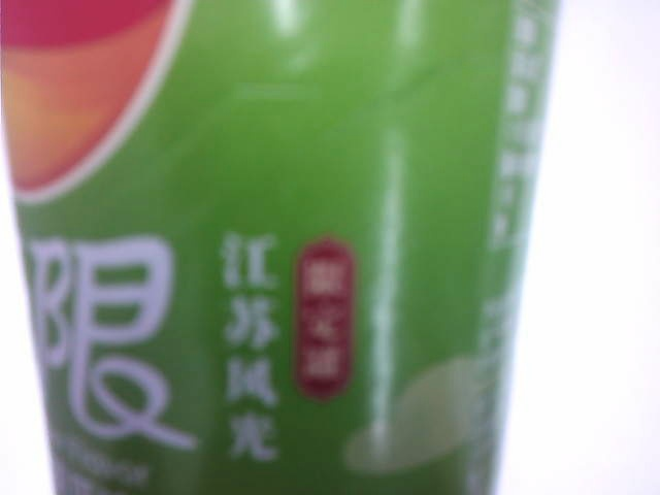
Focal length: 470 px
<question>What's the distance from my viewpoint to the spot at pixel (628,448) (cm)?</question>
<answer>21.1 centimetres</answer>
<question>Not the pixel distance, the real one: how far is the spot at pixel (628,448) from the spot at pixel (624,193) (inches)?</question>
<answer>4.5 inches</answer>
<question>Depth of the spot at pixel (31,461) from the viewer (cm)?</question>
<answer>24.3 centimetres</answer>
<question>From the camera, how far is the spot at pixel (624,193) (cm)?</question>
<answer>19.1 centimetres</answer>
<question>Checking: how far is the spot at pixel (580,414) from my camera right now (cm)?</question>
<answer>21.0 centimetres</answer>
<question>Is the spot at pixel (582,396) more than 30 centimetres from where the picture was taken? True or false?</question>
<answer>False</answer>
